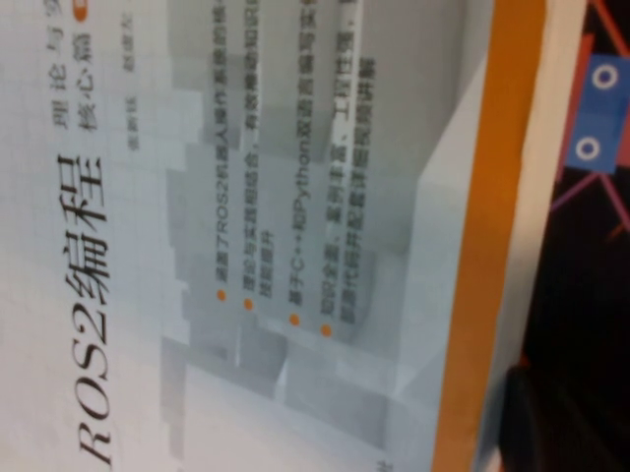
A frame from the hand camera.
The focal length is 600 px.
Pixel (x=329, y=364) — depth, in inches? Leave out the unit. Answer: 4.9
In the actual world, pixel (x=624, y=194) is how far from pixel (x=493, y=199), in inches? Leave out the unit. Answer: 0.9
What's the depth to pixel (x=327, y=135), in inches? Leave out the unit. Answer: 4.3
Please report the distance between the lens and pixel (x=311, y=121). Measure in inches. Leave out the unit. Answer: 4.4
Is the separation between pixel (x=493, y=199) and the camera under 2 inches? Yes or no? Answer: no
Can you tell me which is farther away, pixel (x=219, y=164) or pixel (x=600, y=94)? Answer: pixel (x=219, y=164)
